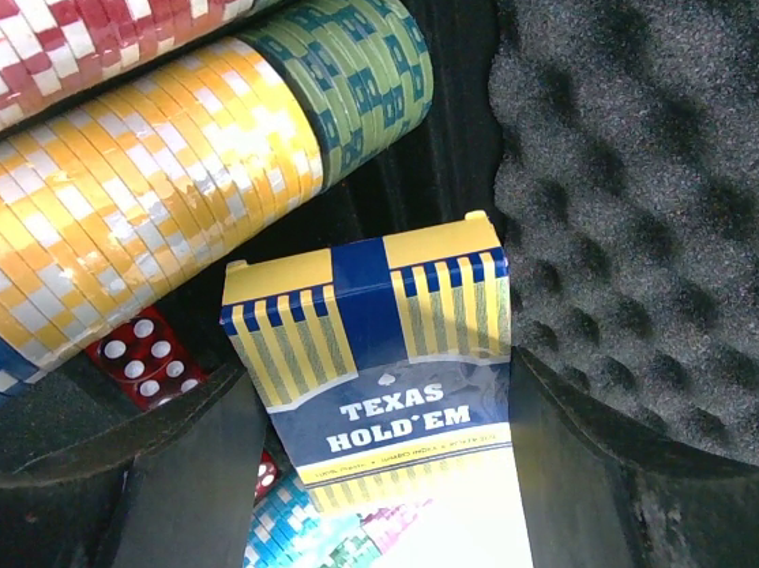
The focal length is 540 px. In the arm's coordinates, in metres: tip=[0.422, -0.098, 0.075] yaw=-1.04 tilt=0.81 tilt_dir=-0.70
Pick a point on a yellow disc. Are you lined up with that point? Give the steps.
Yellow disc: at (57, 134)
Spot straight below the gripper: (389, 358)
Error right in the picture ≈ -0.052 m
Error up in the picture ≈ 0.072 m
Picture right, in the arm's axes = (cos(yaw), sin(yaw)) = (cos(-1.04), sin(-1.04)) = (0.506, -0.862)
Picture up, in the arm's axes = (-sin(yaw), cos(yaw)) = (0.862, 0.506)
Move = error right × picture right + error up × picture up = -0.052 × (0.506, -0.862) + 0.072 × (0.862, 0.506) = (0.036, 0.081) m
Goal = tip + move = (0.422, -0.098) + (0.036, 0.081) = (0.458, -0.017) m
Length of the move = √(0.036² + 0.081²) = 0.089 m
Lined up (within 0.02 m)? 0.089 ≥ 0.02, so no
